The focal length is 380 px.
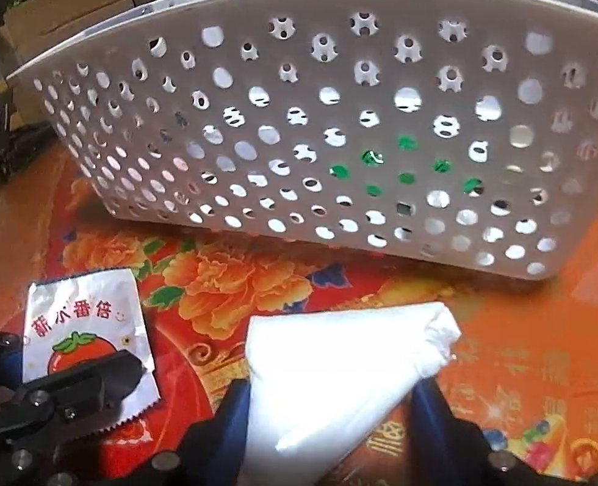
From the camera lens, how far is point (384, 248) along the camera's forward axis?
0.160m

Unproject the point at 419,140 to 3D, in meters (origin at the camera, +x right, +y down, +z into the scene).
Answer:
(0.037, -0.033, 0.110)

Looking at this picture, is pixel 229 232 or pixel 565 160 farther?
pixel 229 232

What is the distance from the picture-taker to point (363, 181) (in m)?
0.132

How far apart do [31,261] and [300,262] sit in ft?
0.687

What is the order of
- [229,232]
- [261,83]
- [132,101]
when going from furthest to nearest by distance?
[229,232] → [132,101] → [261,83]

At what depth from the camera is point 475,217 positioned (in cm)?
12.6

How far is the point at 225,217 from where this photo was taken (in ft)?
0.591

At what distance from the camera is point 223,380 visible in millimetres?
142

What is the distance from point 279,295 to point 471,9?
0.137 meters

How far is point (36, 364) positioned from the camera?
117 mm

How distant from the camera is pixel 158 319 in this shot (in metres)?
0.170

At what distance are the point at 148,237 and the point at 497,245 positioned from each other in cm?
19.0

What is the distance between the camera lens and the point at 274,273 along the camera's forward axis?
17.9cm

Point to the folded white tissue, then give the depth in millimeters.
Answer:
[342, 359], 114 millimeters

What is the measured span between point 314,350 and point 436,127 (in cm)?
8.0

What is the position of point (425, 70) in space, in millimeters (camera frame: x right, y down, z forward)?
(33, -48, 91)

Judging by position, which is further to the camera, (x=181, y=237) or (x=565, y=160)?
(x=181, y=237)
